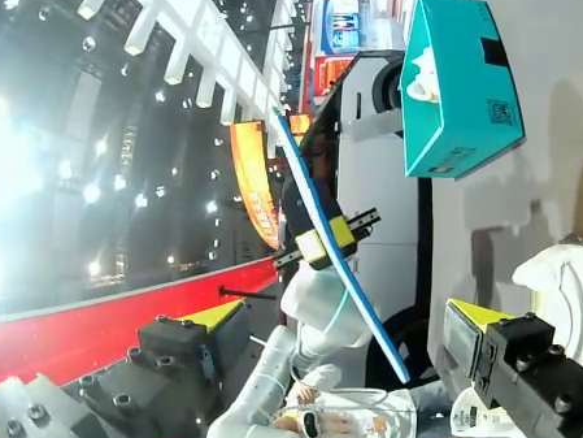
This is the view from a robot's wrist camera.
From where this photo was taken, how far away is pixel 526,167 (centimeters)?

29 centimeters

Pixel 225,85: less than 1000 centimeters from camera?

Yep

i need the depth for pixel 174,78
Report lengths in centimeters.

519 centimeters

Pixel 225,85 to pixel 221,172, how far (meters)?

2.28 meters

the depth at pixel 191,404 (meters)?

0.06 meters

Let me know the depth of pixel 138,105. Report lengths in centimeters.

472 centimeters

